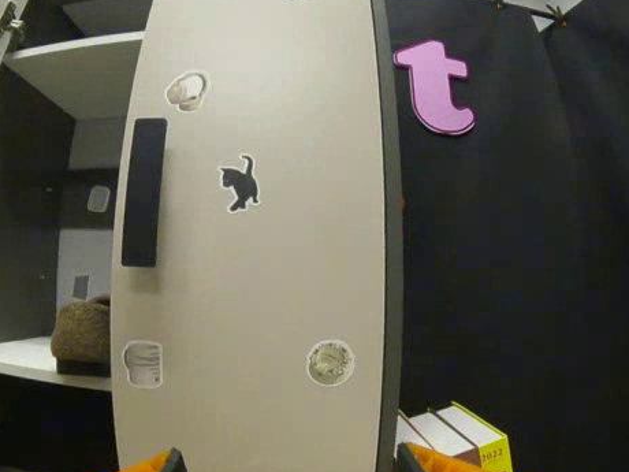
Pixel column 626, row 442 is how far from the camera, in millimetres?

Approximately 711 mm

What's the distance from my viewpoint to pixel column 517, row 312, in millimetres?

Approximately 922 mm

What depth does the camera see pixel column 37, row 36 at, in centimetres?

Approximately 53.8 cm

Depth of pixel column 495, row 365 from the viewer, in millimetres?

Approximately 901 mm

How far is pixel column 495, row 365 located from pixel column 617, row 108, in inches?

Approximately 31.1 in

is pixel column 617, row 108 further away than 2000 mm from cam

No

